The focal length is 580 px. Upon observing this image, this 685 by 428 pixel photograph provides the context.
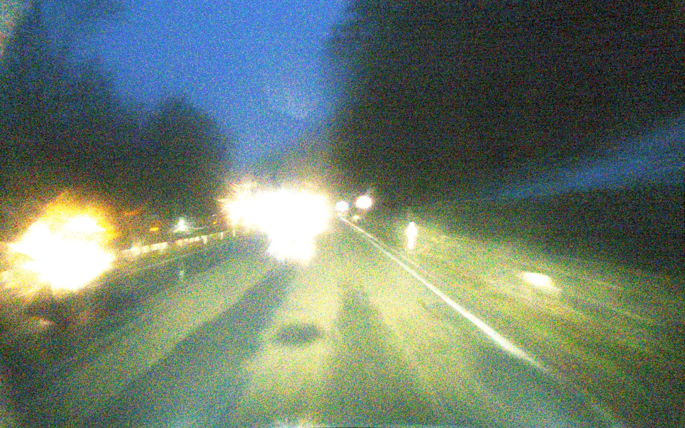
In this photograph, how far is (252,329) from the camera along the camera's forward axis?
7380 millimetres

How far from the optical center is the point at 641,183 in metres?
6.63

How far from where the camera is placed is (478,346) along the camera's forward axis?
6.62m

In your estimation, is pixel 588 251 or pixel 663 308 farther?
pixel 588 251

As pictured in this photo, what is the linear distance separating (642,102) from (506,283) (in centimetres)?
554

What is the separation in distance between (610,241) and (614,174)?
2.12m

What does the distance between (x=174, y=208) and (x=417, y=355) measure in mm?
17107

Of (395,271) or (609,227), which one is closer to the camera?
(609,227)

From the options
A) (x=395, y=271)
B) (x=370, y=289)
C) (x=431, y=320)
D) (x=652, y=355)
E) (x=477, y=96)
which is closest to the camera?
(x=652, y=355)

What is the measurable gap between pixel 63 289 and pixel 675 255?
10349 millimetres

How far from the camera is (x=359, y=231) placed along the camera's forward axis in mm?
60266

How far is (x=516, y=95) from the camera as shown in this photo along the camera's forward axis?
17908 millimetres

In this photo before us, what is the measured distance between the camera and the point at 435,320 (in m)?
8.27

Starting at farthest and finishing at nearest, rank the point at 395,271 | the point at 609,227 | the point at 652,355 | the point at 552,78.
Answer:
1. the point at 552,78
2. the point at 395,271
3. the point at 609,227
4. the point at 652,355

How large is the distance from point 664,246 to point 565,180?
5023mm

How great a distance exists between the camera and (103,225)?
30.8 meters

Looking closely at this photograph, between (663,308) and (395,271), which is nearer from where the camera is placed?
(663,308)

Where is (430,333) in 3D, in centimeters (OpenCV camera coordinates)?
(103, 148, 725)

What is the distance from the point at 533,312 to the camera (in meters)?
7.89

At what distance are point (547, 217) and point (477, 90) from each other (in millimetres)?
13756

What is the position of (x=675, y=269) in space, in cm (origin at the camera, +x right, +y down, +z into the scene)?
(325, 56, 572)

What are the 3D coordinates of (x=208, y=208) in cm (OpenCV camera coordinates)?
(-535, -7, 2201)

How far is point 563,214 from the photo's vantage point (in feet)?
28.2
